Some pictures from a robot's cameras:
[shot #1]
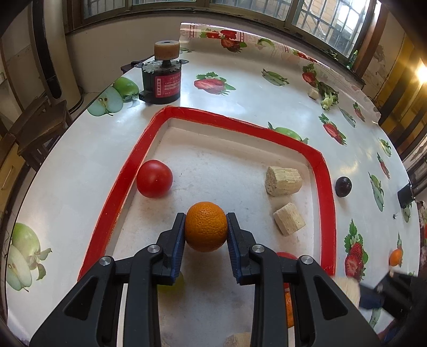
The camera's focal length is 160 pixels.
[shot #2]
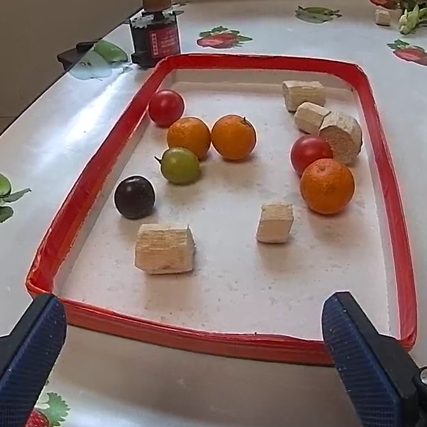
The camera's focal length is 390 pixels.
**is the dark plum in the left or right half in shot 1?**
right

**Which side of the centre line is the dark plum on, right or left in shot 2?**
left

